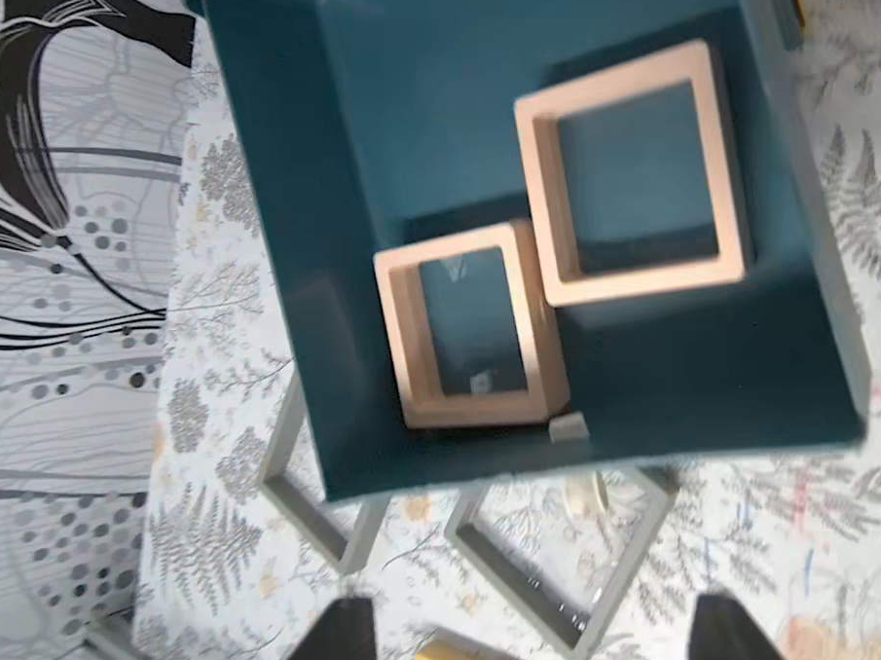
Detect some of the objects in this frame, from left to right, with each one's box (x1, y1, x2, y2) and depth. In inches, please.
1. gray square frame: [259, 373, 390, 577], 17.8 in
2. yellow square frame: [374, 218, 570, 428], 10.7 in
3. yellow square frame: [514, 40, 752, 306], 9.0 in

